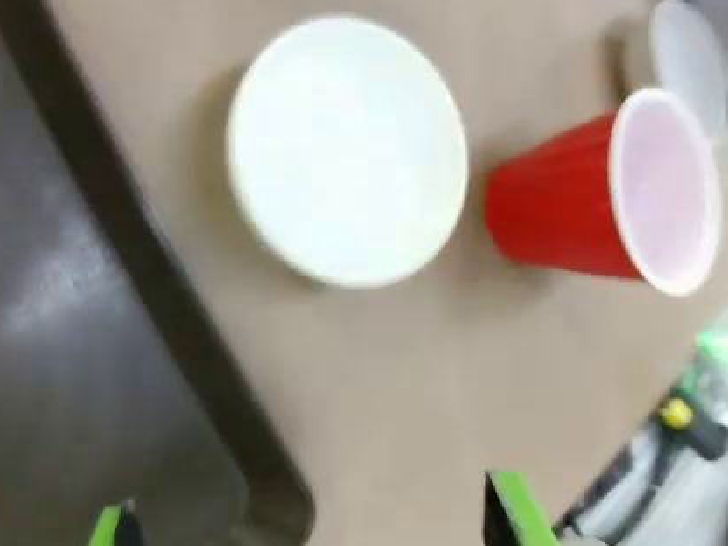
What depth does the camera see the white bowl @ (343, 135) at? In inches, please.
11.1 inches
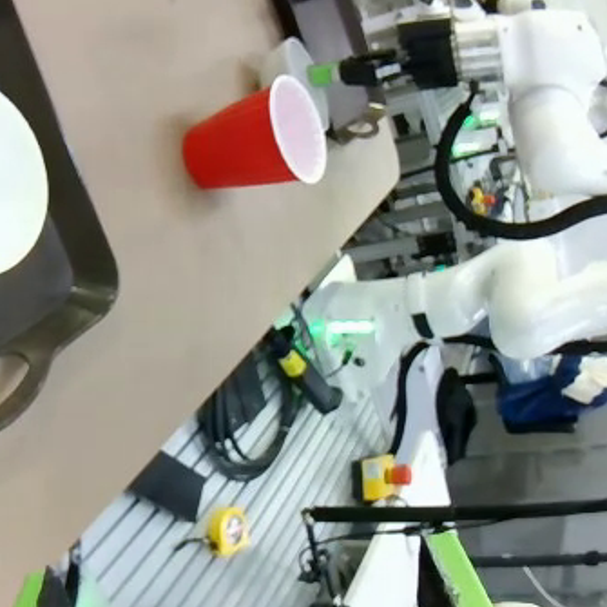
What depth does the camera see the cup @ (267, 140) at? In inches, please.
21.1 inches
